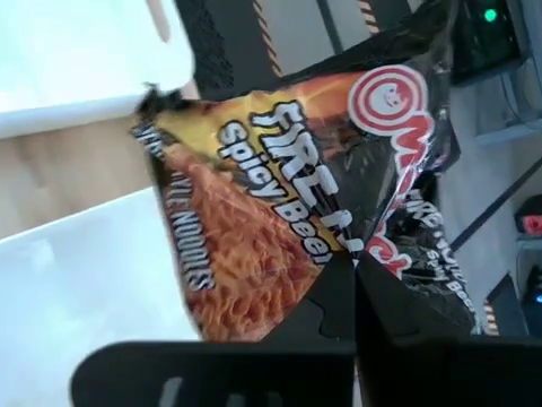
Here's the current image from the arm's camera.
Distance of pixel column 477, row 129 from the lens (m)? Just the number.
2.47
What depth would a depth sensor at the camera report for the black spicy beef packet at column 282, row 215 (m)? Just the number.
0.11
What's the depth of pixel column 509, row 148 in this frame (m)? Just the number.
2.77
Check: pixel column 534, row 327 nearer than 1.2 m to camera? Answer yes or no.
No
Can you measure pixel column 477, row 129 to the black spicy beef packet at column 282, row 215 (m)? Just the number.
2.83
Find which of pixel column 76, row 201 and pixel column 357, row 260 lies farther from the camera.
pixel column 76, row 201
